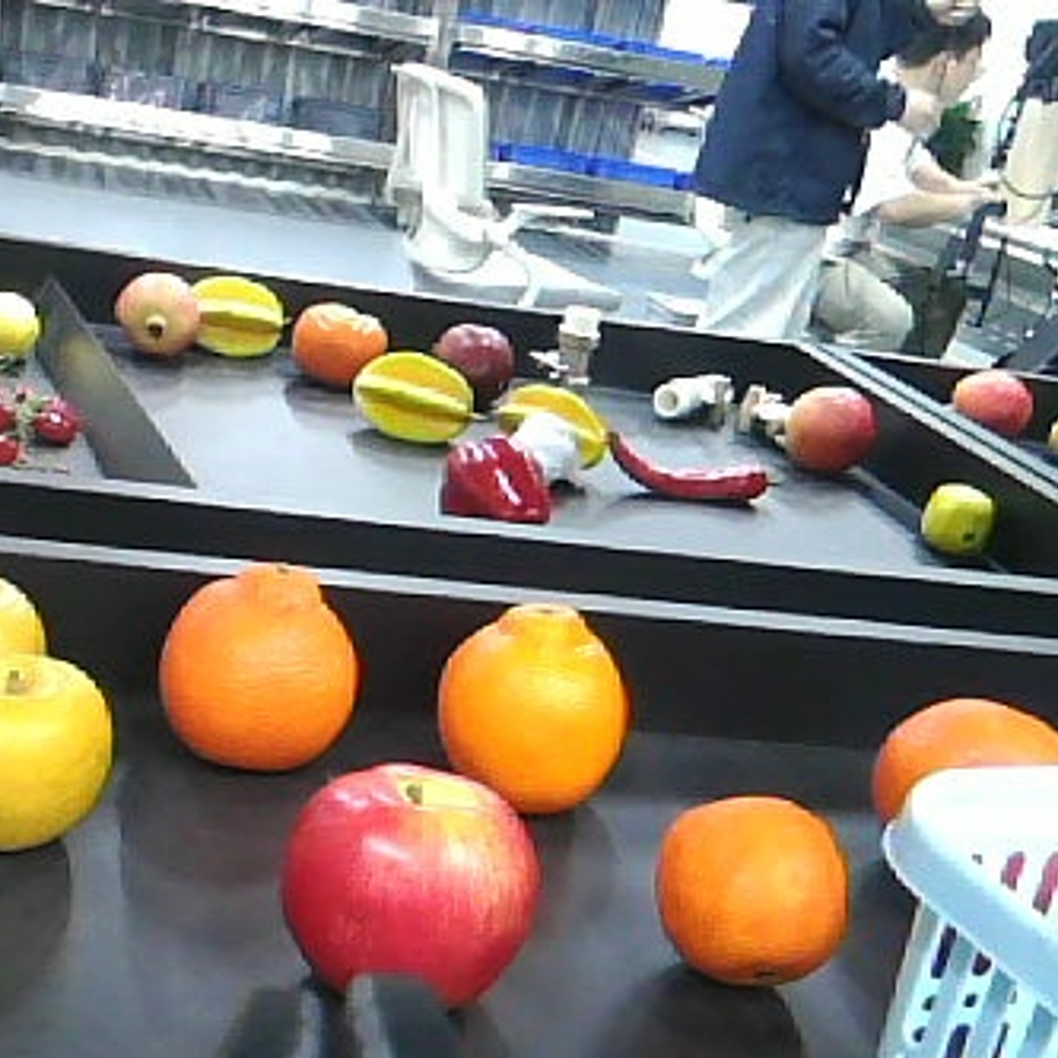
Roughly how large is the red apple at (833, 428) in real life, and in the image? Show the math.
Real size ≈ 7.8 cm
Endpoints: (786, 428), (875, 428)
Size in the image = 875 − 786 = 89 px
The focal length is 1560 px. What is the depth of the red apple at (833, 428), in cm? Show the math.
Distance = focal length × real size / size in the image = 1560 × 7.8 / 89 = 136.7 cm
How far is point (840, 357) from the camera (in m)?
1.635
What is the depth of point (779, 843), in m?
0.625
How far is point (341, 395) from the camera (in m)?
1.457
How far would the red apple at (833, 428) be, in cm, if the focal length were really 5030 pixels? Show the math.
Distance = focal length × real size / size in the image = 5030 × 7.8 / 89 = 440.8 cm
